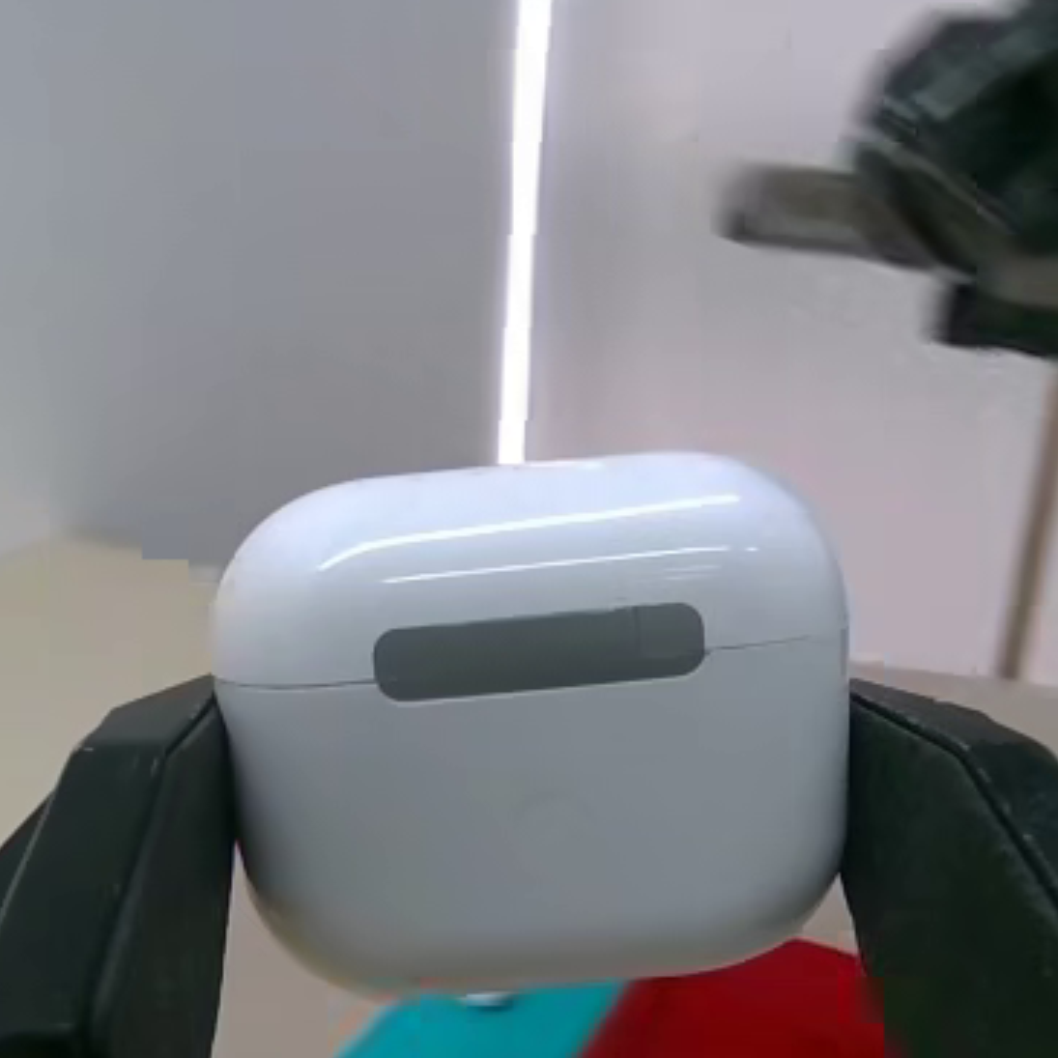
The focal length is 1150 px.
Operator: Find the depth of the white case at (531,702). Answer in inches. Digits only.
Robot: 3.5
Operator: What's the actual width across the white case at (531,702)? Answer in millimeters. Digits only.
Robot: 49
